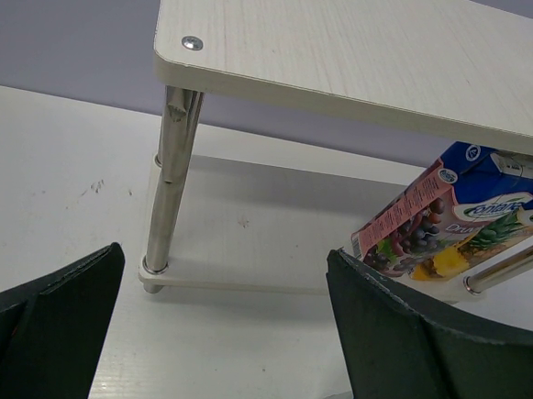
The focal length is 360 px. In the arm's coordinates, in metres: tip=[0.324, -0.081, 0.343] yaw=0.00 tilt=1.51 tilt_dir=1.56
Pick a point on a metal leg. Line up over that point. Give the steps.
Metal leg: pixel (183, 103)
Going straight down, the gripper lands at: (155, 391)
Gap right in the picture ≈ -0.027 m, after correcting for the viewing angle (in raw pixels, the point is right of the landing spot)
Gap up in the picture ≈ 0.110 m
Picture right, in the arm's axes = (cos(yaw), sin(yaw)) = (cos(0.00), sin(0.00)) = (1.000, 0.000)
Picture up, in the arm's axes = (-sin(yaw), cos(yaw)) = (0.000, 1.000)
Move = gap right × picture right + gap up × picture up = -0.027 × (1.000, 0.000) + 0.110 × (0.000, 1.000) = (-0.027, 0.110) m
Target = tip + move = (0.324, -0.081) + (-0.027, 0.110) = (0.297, 0.029) m
Length of the move = √((-0.027)² + 0.110²) = 0.113 m
Already lined up (within 0.02 m)? 0.113 ≥ 0.02, so no
